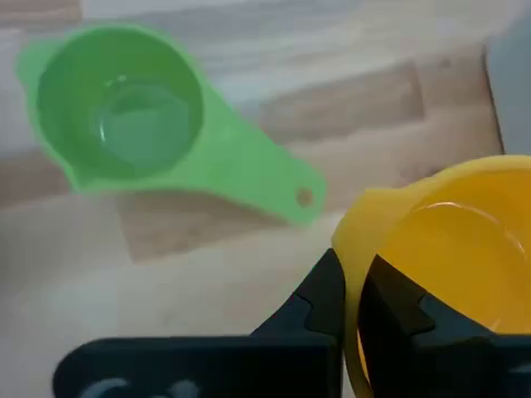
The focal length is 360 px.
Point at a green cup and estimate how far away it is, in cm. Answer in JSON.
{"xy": [141, 132], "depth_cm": 19.1}
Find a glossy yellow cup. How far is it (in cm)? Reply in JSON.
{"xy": [512, 233], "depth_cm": 12.1}
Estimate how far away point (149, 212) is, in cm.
19.8
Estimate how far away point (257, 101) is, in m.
0.21
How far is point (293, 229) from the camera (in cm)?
21.6
